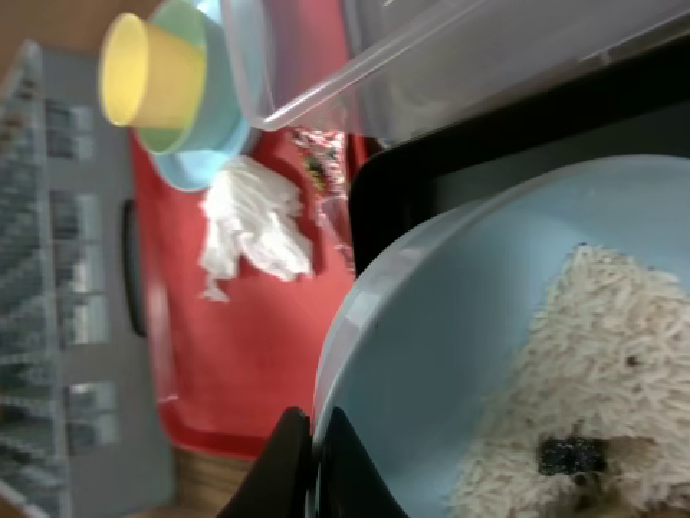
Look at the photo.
Operator: which one is more distant the surface at column 239, row 251 or the surface at column 52, row 184
Robot: The surface at column 52, row 184.
Operator: Compute the depth of the surface at column 235, row 439 in camera coordinates. Measure in centimeters.
Robot: 37.8 cm.
Operator: Please determine whether the surface at column 318, row 289 is closer to the camera than the surface at column 151, row 146. (yes/no)
Robot: Yes.
Operator: What depth does the camera see the surface at column 255, row 323 at, in centimeters?
Robot: 36.3 cm.
